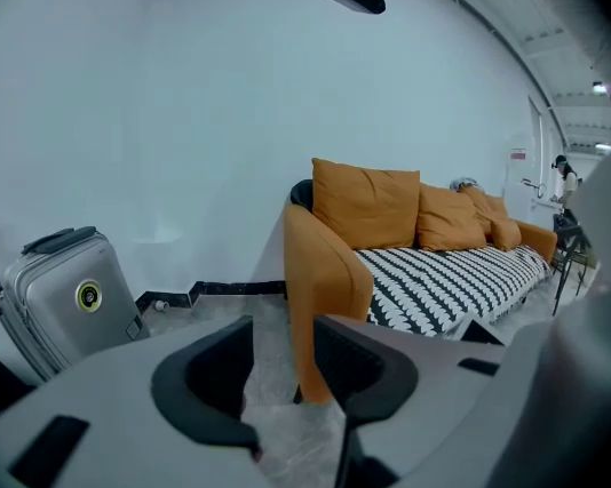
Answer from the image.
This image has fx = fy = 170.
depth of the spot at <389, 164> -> 29 in
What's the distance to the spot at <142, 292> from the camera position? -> 26 in
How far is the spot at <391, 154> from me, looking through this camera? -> 28 in
